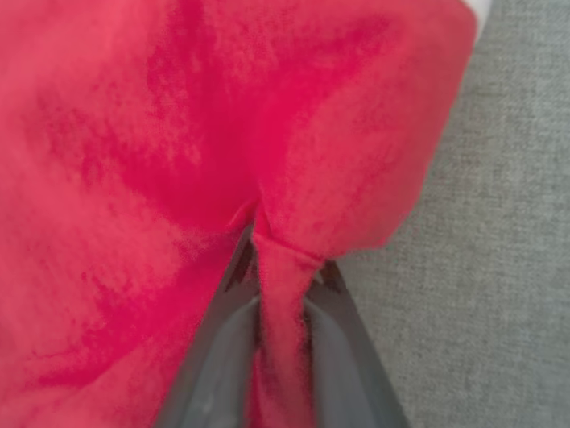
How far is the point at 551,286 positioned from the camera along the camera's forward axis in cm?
9.2

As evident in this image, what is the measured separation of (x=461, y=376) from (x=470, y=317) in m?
0.015

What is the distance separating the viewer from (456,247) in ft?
0.320

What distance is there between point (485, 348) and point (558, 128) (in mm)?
56

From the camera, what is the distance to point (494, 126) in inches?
3.75

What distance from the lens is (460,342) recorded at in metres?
0.098

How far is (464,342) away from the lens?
0.097 metres

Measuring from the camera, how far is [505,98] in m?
0.095

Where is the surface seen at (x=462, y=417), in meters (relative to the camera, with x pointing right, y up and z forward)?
(0.044, -0.050, 0.098)

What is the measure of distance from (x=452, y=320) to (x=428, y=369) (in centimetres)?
1.4

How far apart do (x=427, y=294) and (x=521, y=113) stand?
0.051m

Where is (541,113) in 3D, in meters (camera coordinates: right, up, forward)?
(0.063, 0.024, 0.092)

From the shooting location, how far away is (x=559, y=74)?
0.300ft

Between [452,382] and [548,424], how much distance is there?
2.3 centimetres

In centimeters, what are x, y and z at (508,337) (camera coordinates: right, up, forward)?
(5.4, -3.0, 9.5)

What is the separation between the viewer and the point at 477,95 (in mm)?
96

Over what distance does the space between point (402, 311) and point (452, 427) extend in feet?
0.101

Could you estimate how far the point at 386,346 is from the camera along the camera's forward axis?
0.103 metres
